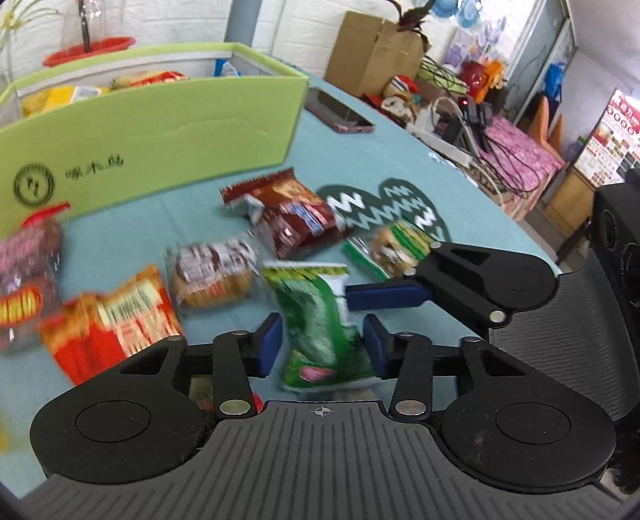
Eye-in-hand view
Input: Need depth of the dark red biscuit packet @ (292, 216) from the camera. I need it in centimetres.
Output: 19.2
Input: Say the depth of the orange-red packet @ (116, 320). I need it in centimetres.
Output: 11.2
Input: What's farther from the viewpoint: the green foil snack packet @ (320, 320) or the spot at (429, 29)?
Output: spot at (429, 29)
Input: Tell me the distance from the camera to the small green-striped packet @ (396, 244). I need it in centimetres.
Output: 22.1
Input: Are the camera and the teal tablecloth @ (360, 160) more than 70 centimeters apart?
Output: No
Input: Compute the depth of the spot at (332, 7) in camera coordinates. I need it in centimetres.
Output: 64.3
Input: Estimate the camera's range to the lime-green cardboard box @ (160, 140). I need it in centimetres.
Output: 17.9
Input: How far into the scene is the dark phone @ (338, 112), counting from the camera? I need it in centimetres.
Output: 41.0
